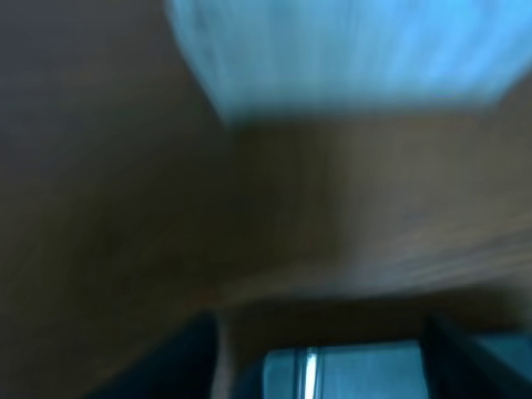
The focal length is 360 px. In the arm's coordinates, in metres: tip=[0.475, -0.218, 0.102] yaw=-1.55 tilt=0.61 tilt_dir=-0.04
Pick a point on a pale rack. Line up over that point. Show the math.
Pale rack: at (380, 50)
Going straight down, the gripper lands at: (312, 291)
Error right in the picture ≈ 0.033 m
Error up in the picture ≈ 0.134 m
Picture right, in the arm's axes = (cos(yaw), sin(yaw)) = (cos(-1.55), sin(-1.55)) = (0.021, -1.000)
Picture up, in the arm's axes = (-sin(yaw), cos(yaw)) = (1.000, 0.021)
Move = error right * picture right + error up * picture up = 0.033 * (0.021, -1.000) + 0.134 * (1.000, 0.021) = (0.135, -0.030) m
Target = tip + move = (0.475, -0.218) + (0.135, -0.030) = (0.610, -0.248) m
Distance to move = sqrt(0.135^2 + (-0.030)^2) = 0.138 m
Lined up already (within 0.02 m)? 0.138 >= 0.02, so no
